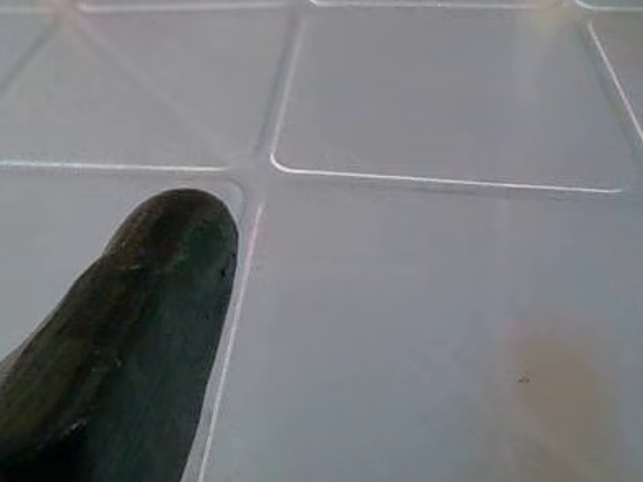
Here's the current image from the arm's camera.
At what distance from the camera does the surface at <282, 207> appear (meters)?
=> About 0.184 metres.
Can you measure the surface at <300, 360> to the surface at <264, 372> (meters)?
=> About 0.008 metres.
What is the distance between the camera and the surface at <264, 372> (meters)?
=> About 0.146 metres.
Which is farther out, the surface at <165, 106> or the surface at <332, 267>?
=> The surface at <165, 106>.
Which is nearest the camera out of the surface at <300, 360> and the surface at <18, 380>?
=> The surface at <18, 380>.
